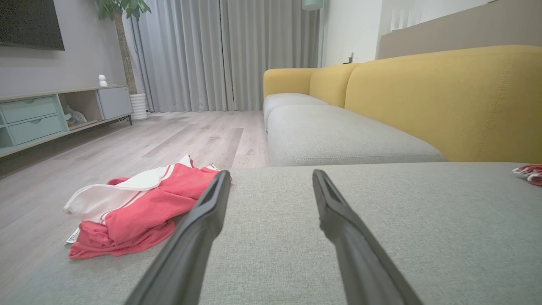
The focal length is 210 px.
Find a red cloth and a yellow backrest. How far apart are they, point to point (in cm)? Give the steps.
Red cloth: pixel (138, 225), depth ≈ 24.3 cm
Yellow backrest: pixel (458, 96), depth ≈ 68.0 cm
Gap across the image ≈ 85.3 cm
Depth gap = 68.0 - 24.3 = 43.7 cm
Straight-line distance = √(gap across the image² + depth gap²) = √(85.3² + 43.7²) = 95.8 cm
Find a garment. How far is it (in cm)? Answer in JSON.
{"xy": [125, 209], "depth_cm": 25.8}
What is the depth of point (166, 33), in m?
3.175
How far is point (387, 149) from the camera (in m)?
0.683
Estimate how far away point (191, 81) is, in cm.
345.8
